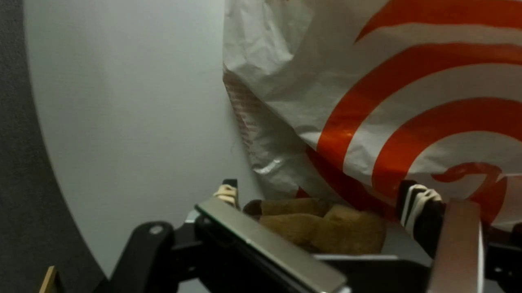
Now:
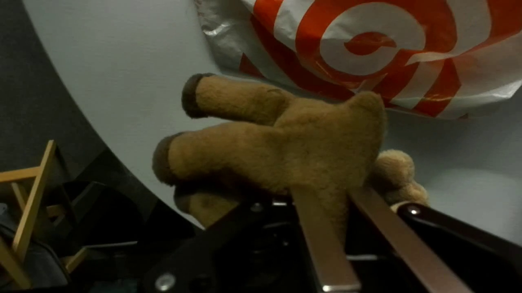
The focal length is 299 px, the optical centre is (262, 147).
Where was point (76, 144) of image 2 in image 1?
[78, 267]
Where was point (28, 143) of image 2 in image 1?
[25, 272]
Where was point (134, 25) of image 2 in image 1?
[171, 169]
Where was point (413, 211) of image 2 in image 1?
on the gripper
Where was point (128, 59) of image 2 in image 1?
[162, 206]
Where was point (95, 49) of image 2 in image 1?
[125, 198]
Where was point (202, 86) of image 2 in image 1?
moved
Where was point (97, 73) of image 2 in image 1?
[125, 225]
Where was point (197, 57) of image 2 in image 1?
[244, 196]
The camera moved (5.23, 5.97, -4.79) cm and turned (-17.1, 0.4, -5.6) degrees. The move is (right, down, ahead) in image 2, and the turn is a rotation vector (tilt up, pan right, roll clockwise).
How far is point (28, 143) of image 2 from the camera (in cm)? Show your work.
Same point in image 1: (25, 272)
Lens distortion: small
Corrected for the turn = (25, 272) rotated by (17.1, -0.4, 5.6) degrees = (30, 155)
Shift in y = 155 - 143 = 12 px
Pixels from centre = 155 - 147 = 8 px
Depth = (focal length * move down - pixels from centre * move ahead) / shift = (299 * 5.97 - 8 * (-4.79)) / 12 = (1785.03 - (-38.32)) / 12 = 1823.35 / 12 = 151.9 cm
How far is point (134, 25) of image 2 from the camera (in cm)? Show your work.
Same point in image 1: (171, 169)
Lens distortion: small
Corrected for the turn = (171, 169) rotated by (17.1, -0.4, 5.6) degrees = (169, 69)
Shift in y = 69 - 25 = 44 px
Pixels from centre = 69 - 147 = -78 px
Depth = (focal length * move down - pixels from centre * move ahead) / shift = (299 * 5.97 - (-78) * (-4.79)) / 44 = (1785.03 - 373.62) / 44 = 1411.41 / 44 = 32.1 cm
